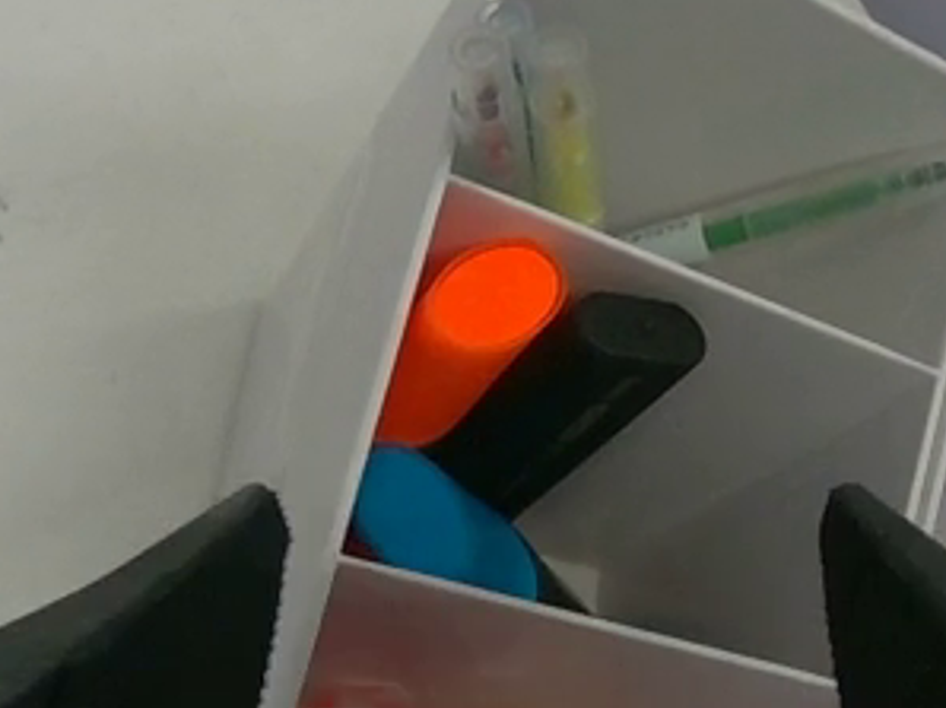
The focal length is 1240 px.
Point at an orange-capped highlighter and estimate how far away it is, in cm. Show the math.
Location: (499, 293)
Opposite edges: (417, 306), (495, 376)
Size in pixels = √((495 − 417)² + (376 − 306)²) = 105 px
Real size ≈ 1.5 cm
Distance from the camera = focal length × real size ÷ size in pixels = 1240 × 1.5 ÷ 105 = 17.7 cm
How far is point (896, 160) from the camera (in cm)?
22.4
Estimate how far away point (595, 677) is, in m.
0.194
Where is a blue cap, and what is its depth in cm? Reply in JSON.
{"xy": [420, 525], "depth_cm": 17.9}
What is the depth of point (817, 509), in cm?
22.5
